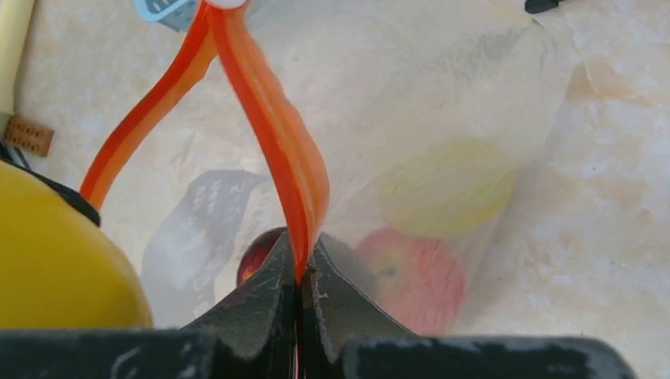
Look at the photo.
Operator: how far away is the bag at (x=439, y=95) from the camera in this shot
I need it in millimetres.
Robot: 374 mm
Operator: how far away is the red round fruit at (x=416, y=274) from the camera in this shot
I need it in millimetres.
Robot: 356 mm
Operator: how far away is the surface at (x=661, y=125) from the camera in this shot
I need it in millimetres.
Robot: 333 mm
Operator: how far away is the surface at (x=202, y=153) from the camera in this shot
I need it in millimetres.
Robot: 449 mm
